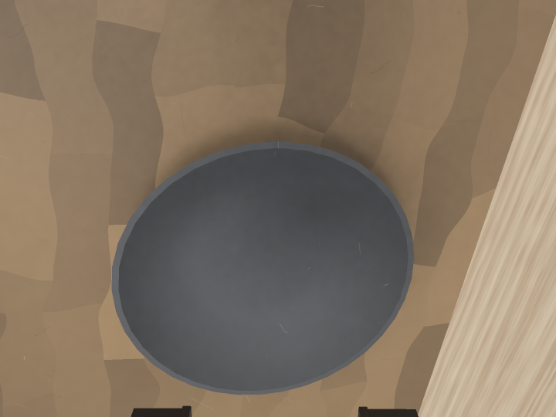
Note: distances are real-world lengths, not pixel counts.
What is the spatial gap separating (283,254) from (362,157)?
6.5 cm

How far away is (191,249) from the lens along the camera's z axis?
0.913 feet

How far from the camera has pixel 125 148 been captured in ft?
0.827

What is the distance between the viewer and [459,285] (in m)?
0.323

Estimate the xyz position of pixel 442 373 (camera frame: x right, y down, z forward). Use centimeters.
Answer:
(10.7, 10.8, 35.8)

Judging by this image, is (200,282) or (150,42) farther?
(200,282)

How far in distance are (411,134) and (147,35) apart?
0.133m

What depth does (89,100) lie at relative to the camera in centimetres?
24.0

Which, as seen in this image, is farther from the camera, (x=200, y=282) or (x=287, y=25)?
(x=200, y=282)

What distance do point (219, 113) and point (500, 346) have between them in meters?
0.240

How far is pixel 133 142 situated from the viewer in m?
0.251

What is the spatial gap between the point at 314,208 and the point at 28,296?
0.153 metres

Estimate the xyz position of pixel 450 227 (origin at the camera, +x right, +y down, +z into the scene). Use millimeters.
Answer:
(95, 10, 303)

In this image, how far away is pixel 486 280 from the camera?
32.7 cm

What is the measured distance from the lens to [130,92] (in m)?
0.241

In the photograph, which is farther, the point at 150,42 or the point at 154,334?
the point at 154,334

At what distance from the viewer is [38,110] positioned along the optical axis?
0.238 metres

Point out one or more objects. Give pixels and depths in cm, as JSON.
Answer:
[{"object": "bowl", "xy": [262, 268], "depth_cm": 29.0}]
